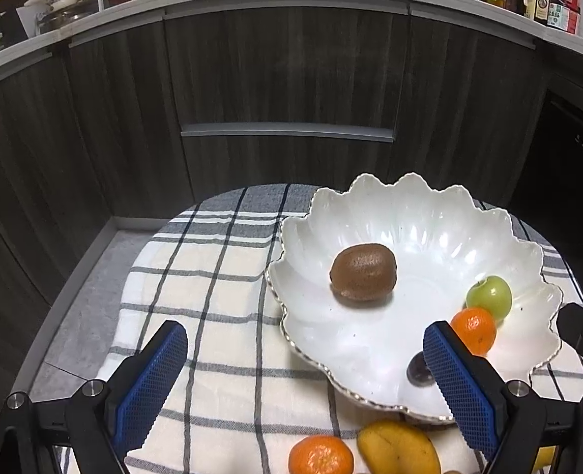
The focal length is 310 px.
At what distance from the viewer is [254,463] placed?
0.192 metres

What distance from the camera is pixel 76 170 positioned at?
0.826 metres

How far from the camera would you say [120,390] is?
0.224ft

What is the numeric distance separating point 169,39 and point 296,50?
0.326 m

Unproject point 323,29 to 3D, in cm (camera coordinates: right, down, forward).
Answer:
(6.8, -47.1, 59.6)

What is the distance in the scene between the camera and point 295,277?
0.935 feet

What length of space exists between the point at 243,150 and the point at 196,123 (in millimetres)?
154

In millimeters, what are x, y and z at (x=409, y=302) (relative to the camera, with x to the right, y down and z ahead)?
(119, 67, 296)

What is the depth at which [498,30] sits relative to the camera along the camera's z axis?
0.504 m

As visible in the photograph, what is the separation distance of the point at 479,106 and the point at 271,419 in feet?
2.688

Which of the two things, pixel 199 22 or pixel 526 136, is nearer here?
pixel 199 22

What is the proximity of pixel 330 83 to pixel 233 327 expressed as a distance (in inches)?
24.56

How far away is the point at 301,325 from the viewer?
0.811 feet

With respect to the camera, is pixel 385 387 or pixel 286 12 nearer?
pixel 385 387

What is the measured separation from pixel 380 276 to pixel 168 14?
765 mm

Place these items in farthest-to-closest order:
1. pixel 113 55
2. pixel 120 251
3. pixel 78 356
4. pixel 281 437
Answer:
pixel 120 251
pixel 78 356
pixel 113 55
pixel 281 437

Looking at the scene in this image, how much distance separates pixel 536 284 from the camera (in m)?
0.245

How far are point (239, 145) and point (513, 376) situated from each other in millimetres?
800

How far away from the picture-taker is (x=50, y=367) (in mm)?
681

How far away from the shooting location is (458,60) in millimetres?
586

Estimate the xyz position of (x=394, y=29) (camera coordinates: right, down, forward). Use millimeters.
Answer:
(227, -474, 569)

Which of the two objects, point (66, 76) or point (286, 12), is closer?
point (286, 12)

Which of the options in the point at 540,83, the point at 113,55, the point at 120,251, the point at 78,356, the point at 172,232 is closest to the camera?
the point at 172,232
